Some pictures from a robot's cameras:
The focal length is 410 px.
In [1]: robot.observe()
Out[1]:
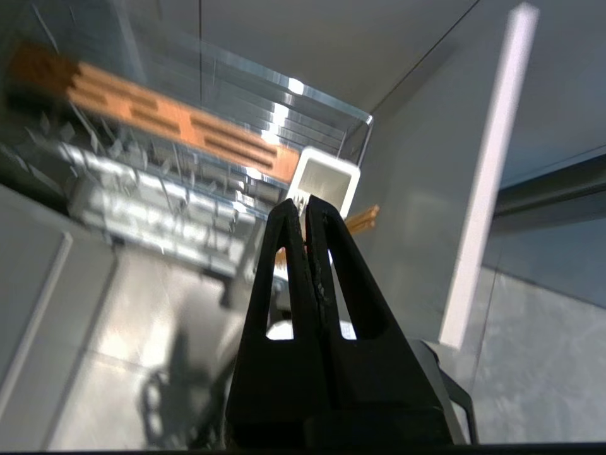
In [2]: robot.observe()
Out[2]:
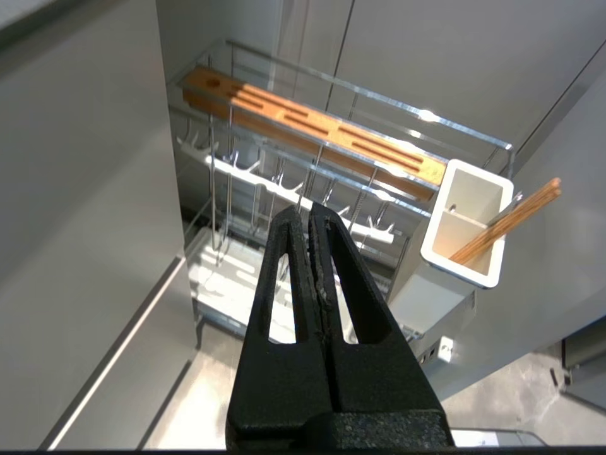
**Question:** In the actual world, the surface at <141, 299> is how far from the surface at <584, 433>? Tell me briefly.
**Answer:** It's about 97.1 centimeters.

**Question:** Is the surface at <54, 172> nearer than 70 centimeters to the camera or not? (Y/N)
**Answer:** Y.

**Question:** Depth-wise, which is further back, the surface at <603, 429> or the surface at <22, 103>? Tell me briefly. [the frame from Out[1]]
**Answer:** The surface at <603, 429> is the farther one.

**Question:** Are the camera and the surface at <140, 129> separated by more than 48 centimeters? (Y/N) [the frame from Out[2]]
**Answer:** N.

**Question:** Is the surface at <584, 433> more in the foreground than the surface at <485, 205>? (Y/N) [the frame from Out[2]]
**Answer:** N.

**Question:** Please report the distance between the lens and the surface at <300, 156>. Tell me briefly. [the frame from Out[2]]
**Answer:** 55.6 centimeters.

